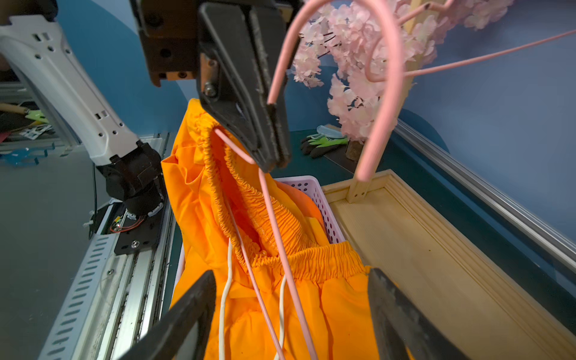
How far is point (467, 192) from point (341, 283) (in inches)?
19.47

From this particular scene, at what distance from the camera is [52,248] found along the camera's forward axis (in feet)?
1.262

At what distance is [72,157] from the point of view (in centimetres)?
57.8

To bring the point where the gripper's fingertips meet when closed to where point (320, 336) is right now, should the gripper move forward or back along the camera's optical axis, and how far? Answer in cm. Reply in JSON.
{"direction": "forward", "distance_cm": 12.2}

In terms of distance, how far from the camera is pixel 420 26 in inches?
10.58

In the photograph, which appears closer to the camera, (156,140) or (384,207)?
(384,207)

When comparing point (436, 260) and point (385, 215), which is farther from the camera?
point (385, 215)

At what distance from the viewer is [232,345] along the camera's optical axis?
0.229 m

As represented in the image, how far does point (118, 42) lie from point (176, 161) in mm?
512

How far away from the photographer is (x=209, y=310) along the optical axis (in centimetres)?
8.4

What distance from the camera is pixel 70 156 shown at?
0.580 metres

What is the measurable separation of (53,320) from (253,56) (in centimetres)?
47.8

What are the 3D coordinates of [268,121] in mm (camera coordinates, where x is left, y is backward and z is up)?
(9, -93, 20)

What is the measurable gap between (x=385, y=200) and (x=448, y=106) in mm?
313

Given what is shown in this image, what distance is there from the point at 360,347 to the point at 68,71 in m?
0.500

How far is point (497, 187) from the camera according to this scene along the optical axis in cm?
47.8

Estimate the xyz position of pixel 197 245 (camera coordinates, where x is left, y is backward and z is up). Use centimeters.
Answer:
(12.1, -26.8, -9.5)

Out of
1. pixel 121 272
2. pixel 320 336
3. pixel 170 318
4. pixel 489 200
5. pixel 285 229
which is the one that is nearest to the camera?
pixel 170 318

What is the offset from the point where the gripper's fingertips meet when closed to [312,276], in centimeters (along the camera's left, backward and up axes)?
(-3.1, -16.3, -7.8)

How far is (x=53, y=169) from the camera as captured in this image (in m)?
0.535

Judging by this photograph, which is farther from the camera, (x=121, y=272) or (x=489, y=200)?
(x=489, y=200)

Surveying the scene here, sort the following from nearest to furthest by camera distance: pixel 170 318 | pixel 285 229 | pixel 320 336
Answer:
1. pixel 170 318
2. pixel 320 336
3. pixel 285 229

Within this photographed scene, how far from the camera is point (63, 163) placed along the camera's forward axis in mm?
556

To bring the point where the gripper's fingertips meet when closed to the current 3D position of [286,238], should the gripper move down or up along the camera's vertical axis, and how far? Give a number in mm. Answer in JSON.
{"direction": "down", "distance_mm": 34}

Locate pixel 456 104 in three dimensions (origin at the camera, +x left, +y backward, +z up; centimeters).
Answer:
(-45.7, -54.6, 16.2)

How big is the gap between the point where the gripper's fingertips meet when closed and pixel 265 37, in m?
0.113

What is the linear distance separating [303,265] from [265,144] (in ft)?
0.678
